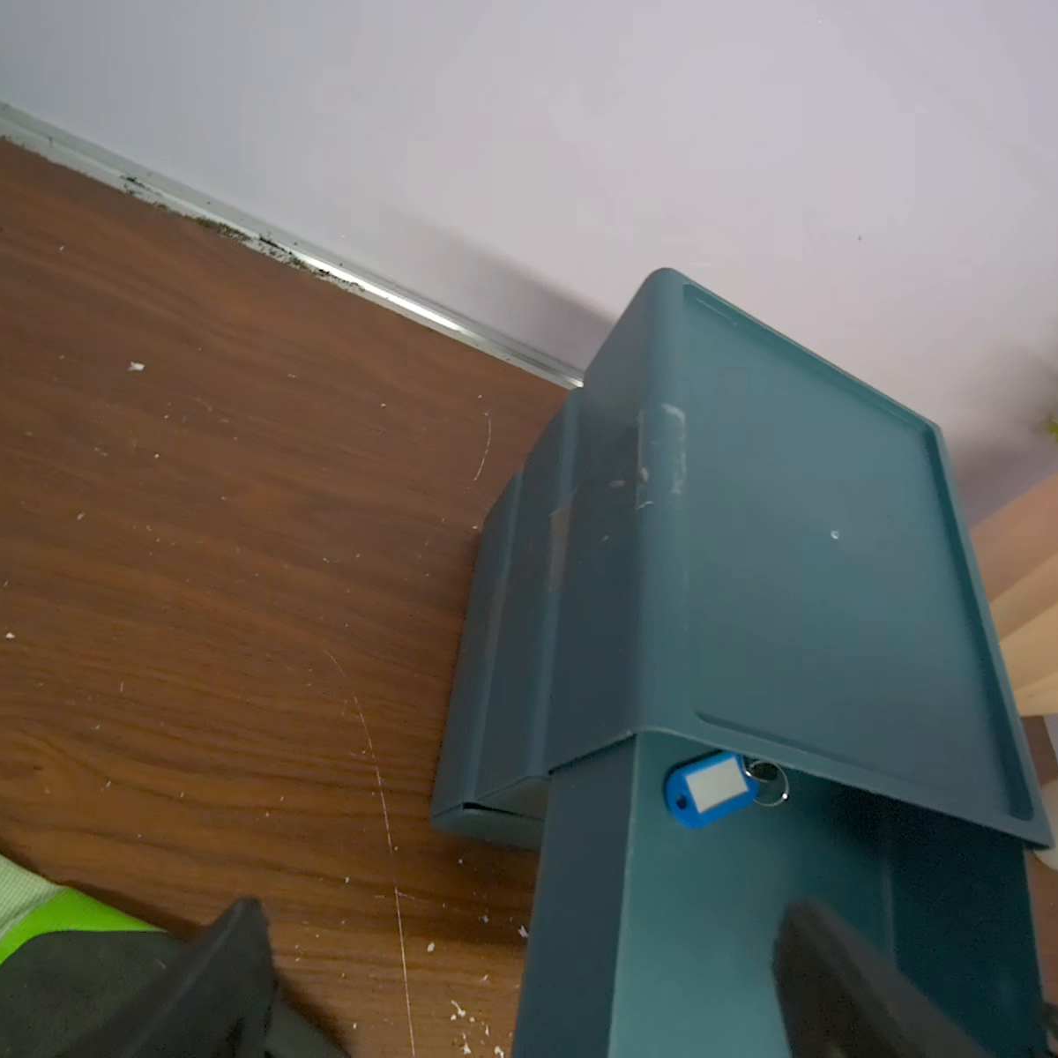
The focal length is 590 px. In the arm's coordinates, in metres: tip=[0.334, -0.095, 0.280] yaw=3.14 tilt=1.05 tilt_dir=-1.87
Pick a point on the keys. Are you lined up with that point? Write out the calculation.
Keys: pixel (707, 791)
Going straight down, the gripper lands at: (287, 924)
Offset right in the picture ~ 0.134 m
Offset up in the picture ~ 0.043 m
Picture right, in the arm's axes = (cos(yaw), sin(yaw)) = (cos(3.14), sin(3.14)) = (-1.000, 0.002)
Picture up, in the arm's axes = (-sin(yaw), cos(yaw)) = (-0.002, -1.000)
Move = offset right * picture right + offset up * picture up = 0.134 * (-1.000, 0.002) + 0.043 * (-0.002, -1.000) = (-0.134, -0.043) m
Goal = tip + move = (0.334, -0.095) + (-0.134, -0.043) = (0.200, -0.138) m
Distance to move = sqrt((-0.134)**2 + (-0.043)**2) = 0.141 m
Lined up (within 0.02 m)? 0.141 >= 0.02, so no
